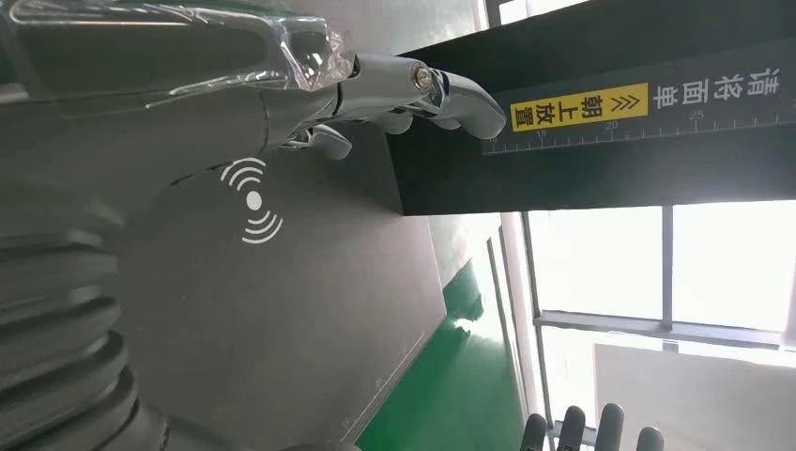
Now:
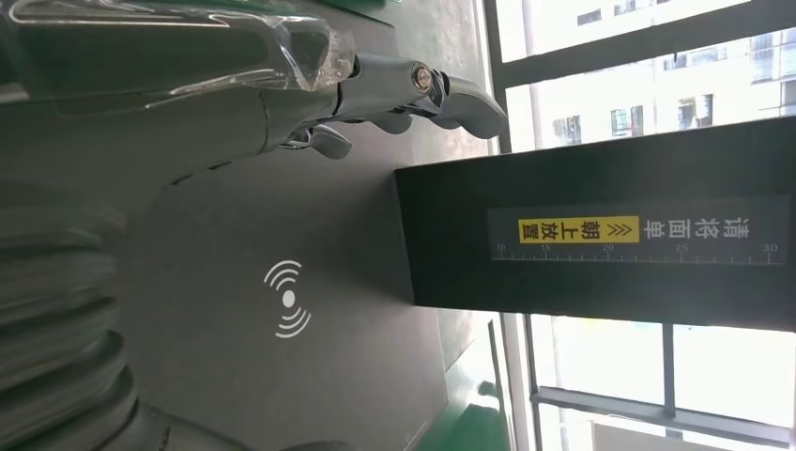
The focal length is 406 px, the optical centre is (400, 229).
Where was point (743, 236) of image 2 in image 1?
[771, 91]
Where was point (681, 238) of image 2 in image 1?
[696, 103]
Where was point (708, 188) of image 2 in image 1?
[732, 37]
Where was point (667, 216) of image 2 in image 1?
[680, 79]
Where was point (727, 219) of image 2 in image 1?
[752, 73]
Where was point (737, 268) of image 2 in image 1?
[760, 131]
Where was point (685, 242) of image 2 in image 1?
[701, 108]
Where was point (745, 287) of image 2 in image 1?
[768, 153]
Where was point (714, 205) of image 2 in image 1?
[738, 57]
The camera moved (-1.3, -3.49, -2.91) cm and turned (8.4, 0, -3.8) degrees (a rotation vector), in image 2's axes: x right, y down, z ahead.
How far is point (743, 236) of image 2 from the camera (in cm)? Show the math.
Match in image 1: (771, 91)
Lens distortion: small
With the camera's turn undone = (771, 91) rotated by (-8.4, 0, 3.8) degrees = (765, 178)
Parallax in y = 178 - 236 = -58 px
Pixels from centre = 178 - 229 = -51 px
Depth = (focal length * move down - pixels from centre * move ahead) / parallax = (406 * (-3.49) - (-51) * (-2.91)) / (-58) = (-1416.94 - 148.41) / (-58) = -1565.35 / (-58) = 27.0 cm
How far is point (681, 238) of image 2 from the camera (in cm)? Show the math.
Match in image 1: (696, 103)
Lens distortion: small
With the camera's turn undone = (696, 103) rotated by (-8.4, 0, 3.8) degrees = (693, 185)
Parallax in y = 185 - 238 = -53 px
Pixels from centre = 185 - 229 = -44 px
Depth = (focal length * move down - pixels from centre * move ahead) / parallax = (406 * (-3.49) - (-44) * (-2.91)) / (-53) = (-1416.94 - 128.04) / (-53) = -1544.98 / (-53) = 29.2 cm
